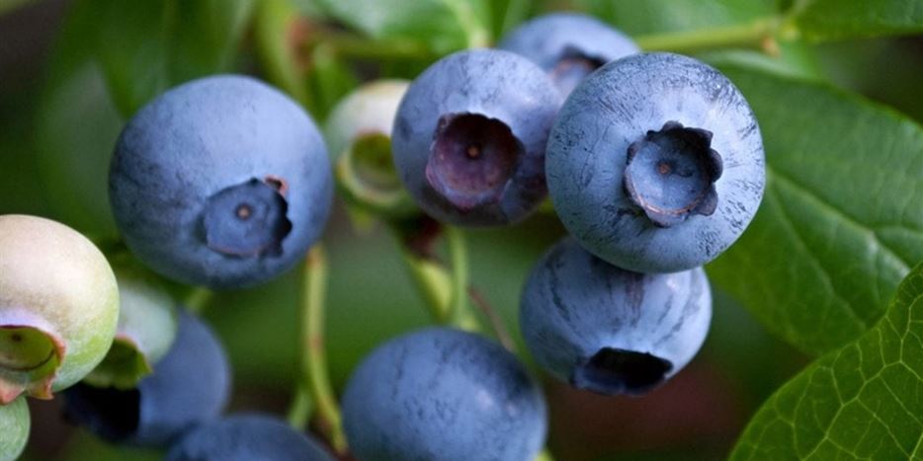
* **pixel 377,153 or the blueberry near 655,164 farther away:** pixel 377,153
* **the ripe blue blueberry near 220,183 camera distance:** 14.3 cm
* **sensor-to-pixel 652,251 distance:** 13.3 cm
* **distance from camera to pixel 55,139:** 20.5 cm
* **pixel 70,338 z-depth:** 13.2 cm
* **3D distance between the ripe blue blueberry near 220,183 and the blueberry near 655,164:** 3.2 cm
